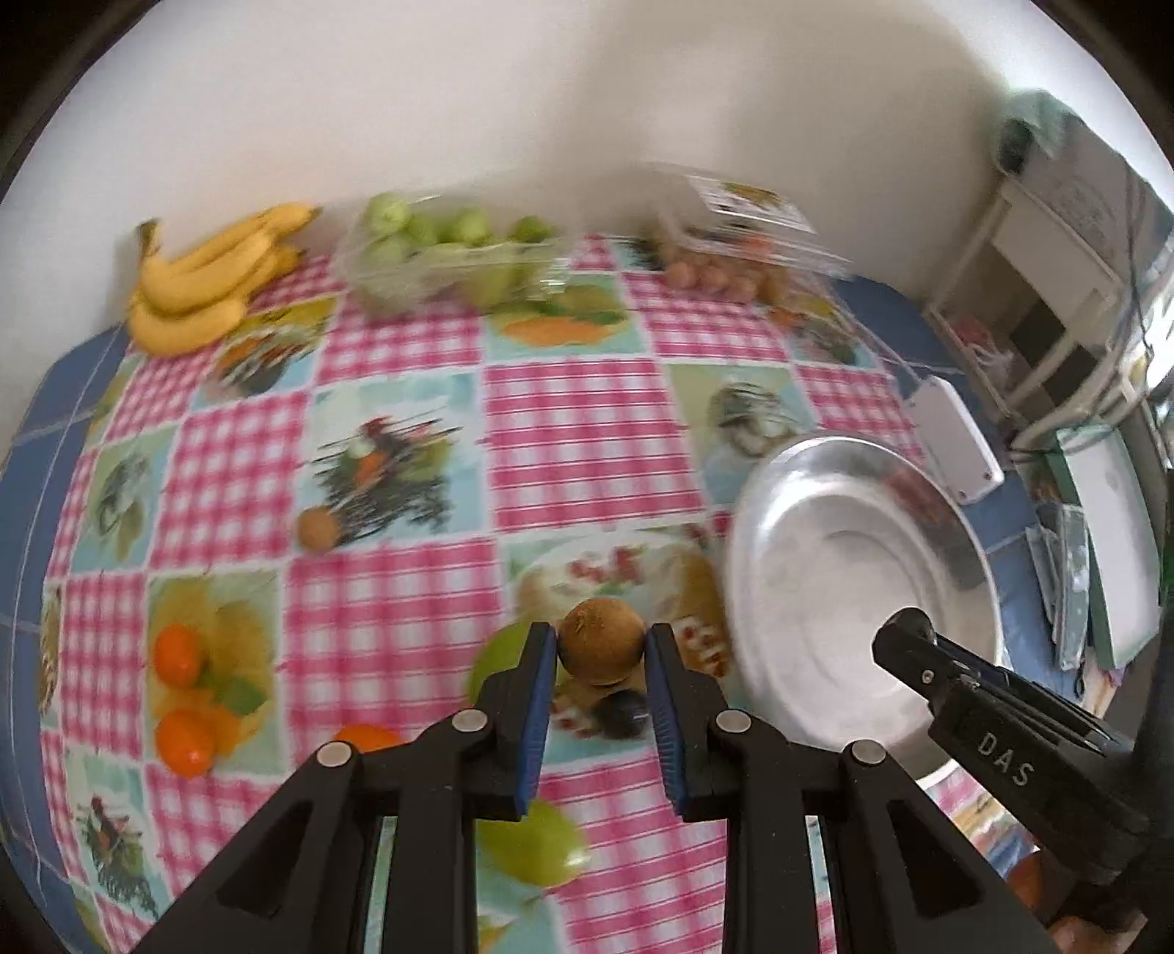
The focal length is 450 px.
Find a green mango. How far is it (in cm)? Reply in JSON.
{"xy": [544, 849], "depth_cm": 14.4}
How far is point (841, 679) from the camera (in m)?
0.224
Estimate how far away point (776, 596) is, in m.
0.240
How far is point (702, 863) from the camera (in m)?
0.170
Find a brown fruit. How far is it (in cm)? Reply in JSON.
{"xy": [601, 634], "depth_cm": 11.4}
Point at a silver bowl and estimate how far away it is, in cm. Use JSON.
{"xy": [841, 534], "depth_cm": 26.9}
